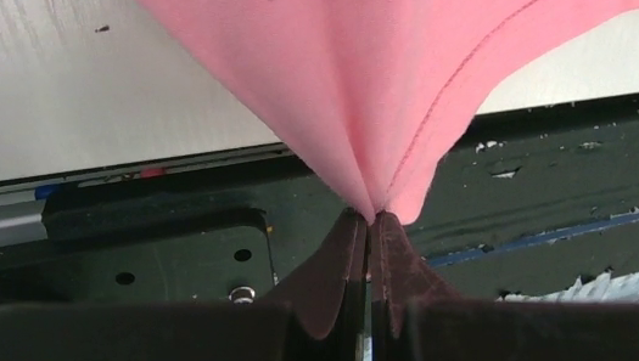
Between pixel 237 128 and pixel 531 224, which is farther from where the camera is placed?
pixel 531 224

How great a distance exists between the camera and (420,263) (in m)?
0.101

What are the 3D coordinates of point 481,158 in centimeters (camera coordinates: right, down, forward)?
(6.5, -0.9, 20.5)

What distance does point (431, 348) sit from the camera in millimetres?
33

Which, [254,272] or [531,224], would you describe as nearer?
[254,272]

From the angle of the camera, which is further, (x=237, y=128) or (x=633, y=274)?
(x=633, y=274)

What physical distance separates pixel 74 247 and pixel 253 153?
6.7 cm

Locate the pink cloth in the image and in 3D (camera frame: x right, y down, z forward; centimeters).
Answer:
(370, 22), at (1.4, -4.2, 13.8)

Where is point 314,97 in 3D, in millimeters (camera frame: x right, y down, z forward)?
(-1, -23, 144)

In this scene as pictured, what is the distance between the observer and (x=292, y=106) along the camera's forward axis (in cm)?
14.5

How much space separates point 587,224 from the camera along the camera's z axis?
24.6 cm

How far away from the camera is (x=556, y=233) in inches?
9.59

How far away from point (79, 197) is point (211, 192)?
0.136ft

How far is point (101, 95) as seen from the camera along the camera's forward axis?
159 millimetres

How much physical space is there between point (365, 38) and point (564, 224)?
0.519 feet

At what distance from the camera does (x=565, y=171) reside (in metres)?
0.220

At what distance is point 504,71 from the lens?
17.2 cm

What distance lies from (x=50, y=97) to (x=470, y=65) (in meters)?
0.125
